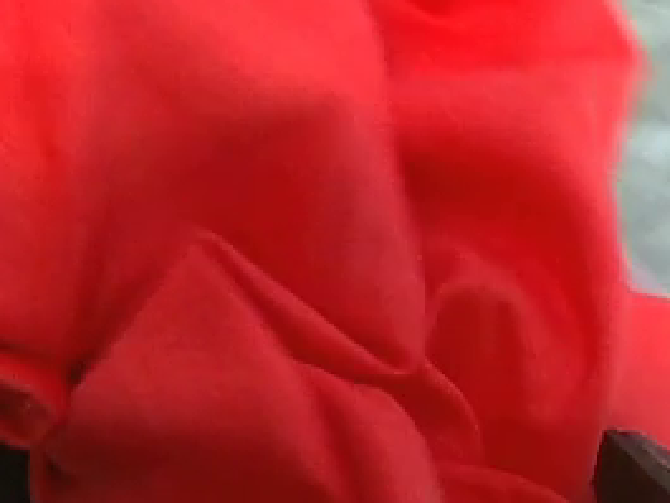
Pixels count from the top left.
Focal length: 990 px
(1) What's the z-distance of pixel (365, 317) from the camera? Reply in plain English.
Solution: Pixel (365, 317) lies at roughly 127 mm from the camera.
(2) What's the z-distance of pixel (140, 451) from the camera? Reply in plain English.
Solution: Pixel (140, 451) lies at roughly 111 mm from the camera.
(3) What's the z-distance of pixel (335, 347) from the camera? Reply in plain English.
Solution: Pixel (335, 347) lies at roughly 124 mm from the camera.
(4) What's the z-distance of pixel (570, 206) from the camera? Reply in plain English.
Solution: Pixel (570, 206) lies at roughly 144 mm from the camera.
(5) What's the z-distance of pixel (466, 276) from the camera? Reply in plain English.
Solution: Pixel (466, 276) lies at roughly 141 mm from the camera.
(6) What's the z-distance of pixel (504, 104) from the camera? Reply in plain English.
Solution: Pixel (504, 104) lies at roughly 148 mm from the camera.
